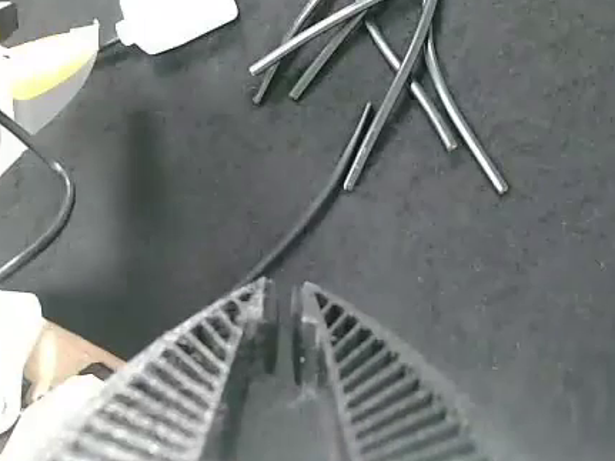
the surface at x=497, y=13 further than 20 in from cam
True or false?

False

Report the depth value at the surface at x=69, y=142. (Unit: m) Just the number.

0.314

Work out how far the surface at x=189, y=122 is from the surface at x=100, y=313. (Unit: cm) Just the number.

9.6

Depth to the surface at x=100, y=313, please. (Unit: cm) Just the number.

30.2

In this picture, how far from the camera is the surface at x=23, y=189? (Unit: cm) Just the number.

31.9

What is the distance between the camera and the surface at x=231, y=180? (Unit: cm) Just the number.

28.7

